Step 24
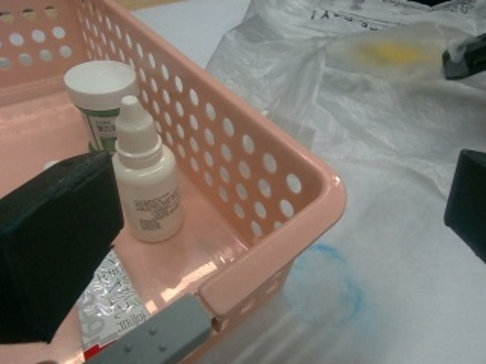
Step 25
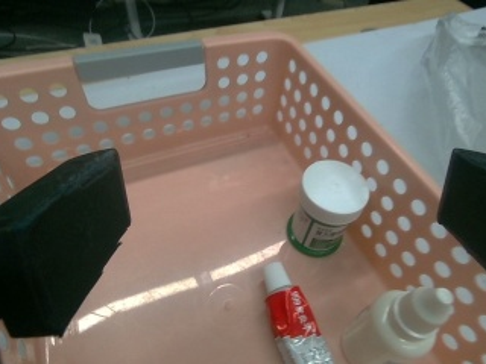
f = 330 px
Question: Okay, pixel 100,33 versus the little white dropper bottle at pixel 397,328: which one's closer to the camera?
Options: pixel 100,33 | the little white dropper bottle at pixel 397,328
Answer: the little white dropper bottle at pixel 397,328

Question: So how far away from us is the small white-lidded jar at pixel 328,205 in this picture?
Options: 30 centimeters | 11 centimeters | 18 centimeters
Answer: 18 centimeters

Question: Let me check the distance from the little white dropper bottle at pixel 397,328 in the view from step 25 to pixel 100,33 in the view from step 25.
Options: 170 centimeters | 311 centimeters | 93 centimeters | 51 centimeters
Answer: 170 centimeters

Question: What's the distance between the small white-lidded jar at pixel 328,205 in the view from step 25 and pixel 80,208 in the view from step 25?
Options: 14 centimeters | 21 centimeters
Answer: 14 centimeters

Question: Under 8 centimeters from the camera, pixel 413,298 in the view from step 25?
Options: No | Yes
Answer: No

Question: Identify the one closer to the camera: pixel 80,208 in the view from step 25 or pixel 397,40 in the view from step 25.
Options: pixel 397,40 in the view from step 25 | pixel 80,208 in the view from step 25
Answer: pixel 80,208 in the view from step 25

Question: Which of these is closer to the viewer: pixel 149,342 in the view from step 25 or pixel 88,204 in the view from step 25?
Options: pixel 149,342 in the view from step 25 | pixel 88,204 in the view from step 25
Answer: pixel 88,204 in the view from step 25

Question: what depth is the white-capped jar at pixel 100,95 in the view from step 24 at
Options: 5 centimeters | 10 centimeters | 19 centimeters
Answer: 19 centimeters

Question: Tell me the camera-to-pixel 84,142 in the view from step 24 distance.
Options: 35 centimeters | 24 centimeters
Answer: 24 centimeters

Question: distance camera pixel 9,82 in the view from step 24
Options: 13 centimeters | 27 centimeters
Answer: 27 centimeters

